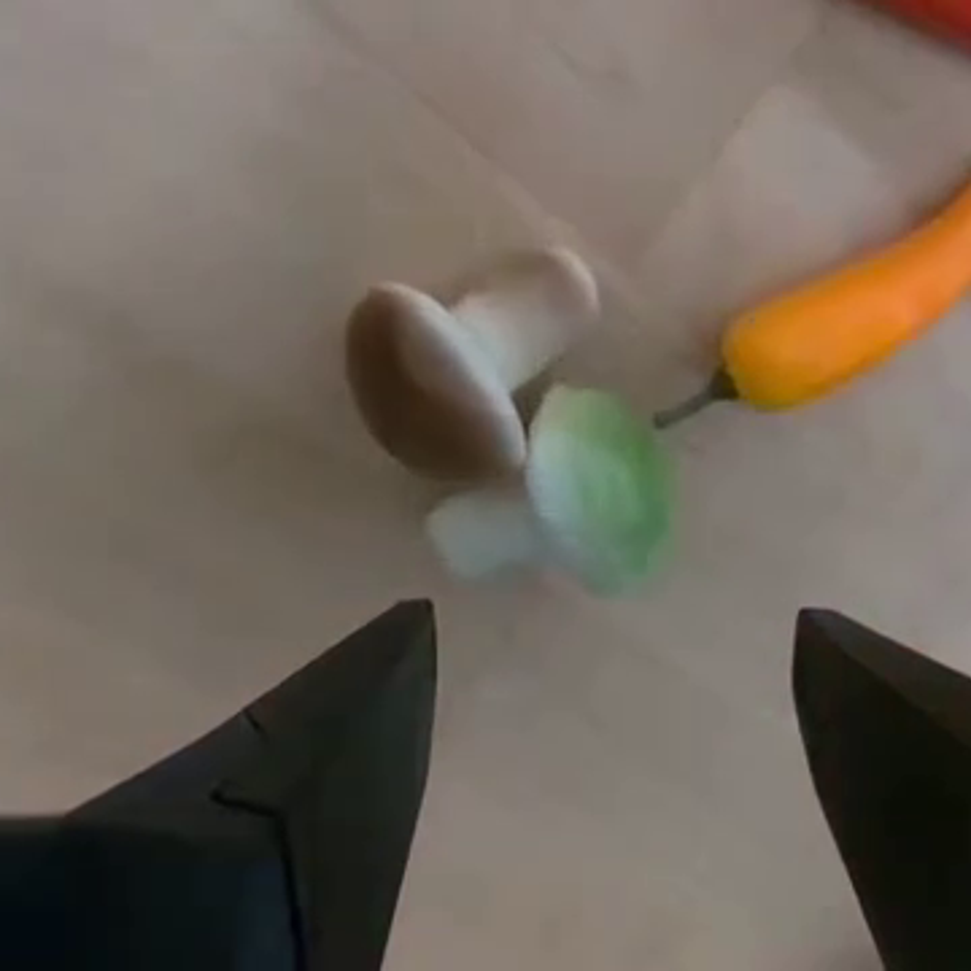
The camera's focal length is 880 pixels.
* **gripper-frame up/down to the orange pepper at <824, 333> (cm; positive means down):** -3.5
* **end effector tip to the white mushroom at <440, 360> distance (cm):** 4.1
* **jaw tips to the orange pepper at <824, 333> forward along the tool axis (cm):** 1.8
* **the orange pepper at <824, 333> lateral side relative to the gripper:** right
